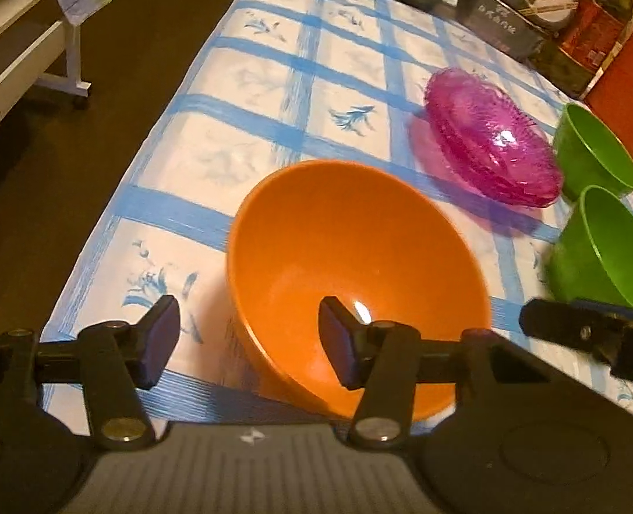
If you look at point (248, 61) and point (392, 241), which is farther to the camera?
point (248, 61)

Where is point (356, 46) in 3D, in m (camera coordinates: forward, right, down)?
(0.496, 0.057, -0.259)

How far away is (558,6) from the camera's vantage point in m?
0.613

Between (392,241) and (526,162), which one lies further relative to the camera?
(526,162)

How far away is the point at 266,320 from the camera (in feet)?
0.812

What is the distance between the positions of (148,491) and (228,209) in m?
0.258

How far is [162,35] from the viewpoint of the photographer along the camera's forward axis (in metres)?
1.139

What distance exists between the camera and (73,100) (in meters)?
0.880

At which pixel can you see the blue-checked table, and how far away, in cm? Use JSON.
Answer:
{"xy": [262, 75], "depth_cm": 39.3}

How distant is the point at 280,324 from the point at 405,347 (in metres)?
0.160

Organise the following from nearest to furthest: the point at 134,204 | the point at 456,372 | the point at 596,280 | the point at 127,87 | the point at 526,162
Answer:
1. the point at 456,372
2. the point at 134,204
3. the point at 596,280
4. the point at 526,162
5. the point at 127,87

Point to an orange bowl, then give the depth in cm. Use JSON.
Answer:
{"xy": [355, 261], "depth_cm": 27.6}

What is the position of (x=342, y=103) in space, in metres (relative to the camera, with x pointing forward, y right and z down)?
(0.413, 0.029, -0.151)

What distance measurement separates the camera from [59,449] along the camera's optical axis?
51 millimetres

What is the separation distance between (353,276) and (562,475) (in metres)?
0.228

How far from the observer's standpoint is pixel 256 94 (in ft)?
1.225

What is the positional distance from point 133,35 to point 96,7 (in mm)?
460

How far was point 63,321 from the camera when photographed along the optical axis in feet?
0.695

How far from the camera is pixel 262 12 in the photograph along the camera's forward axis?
46.7 centimetres
